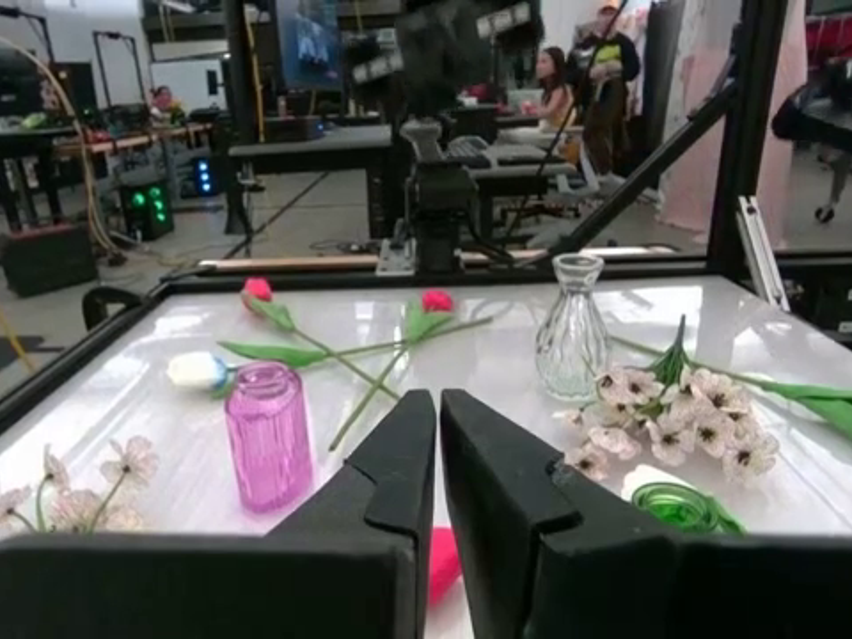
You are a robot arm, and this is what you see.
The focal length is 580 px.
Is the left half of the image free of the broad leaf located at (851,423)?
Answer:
Yes
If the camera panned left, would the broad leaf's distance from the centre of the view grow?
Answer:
Yes
